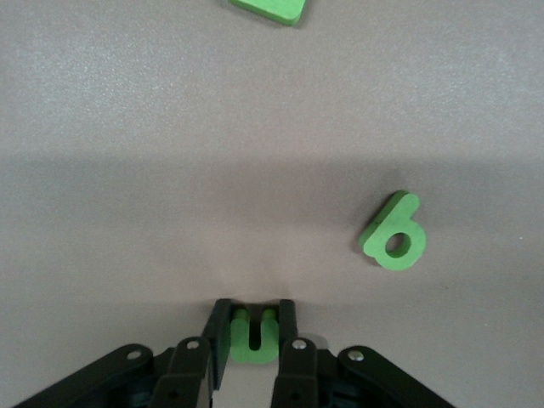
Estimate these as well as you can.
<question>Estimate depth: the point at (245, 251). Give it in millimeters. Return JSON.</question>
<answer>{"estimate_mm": 151}</answer>
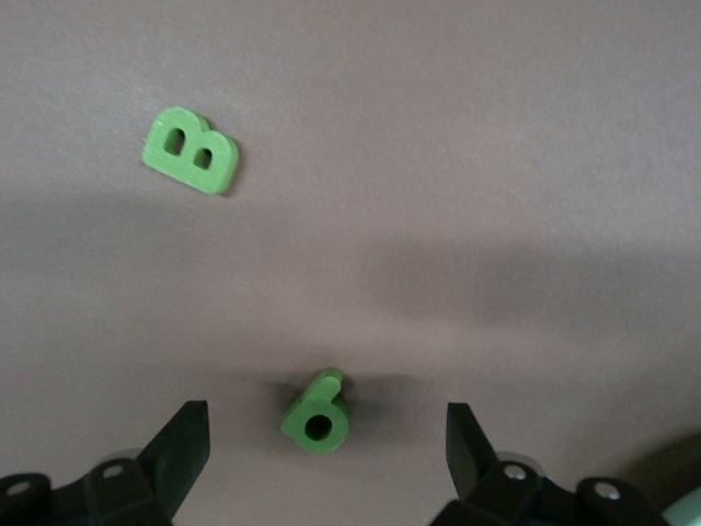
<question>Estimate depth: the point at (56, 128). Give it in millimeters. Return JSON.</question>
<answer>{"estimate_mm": 162}</answer>
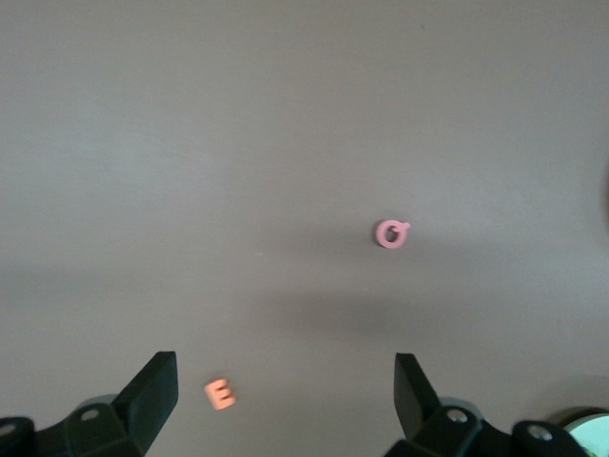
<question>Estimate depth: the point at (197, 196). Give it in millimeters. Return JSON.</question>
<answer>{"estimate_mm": 400}</answer>
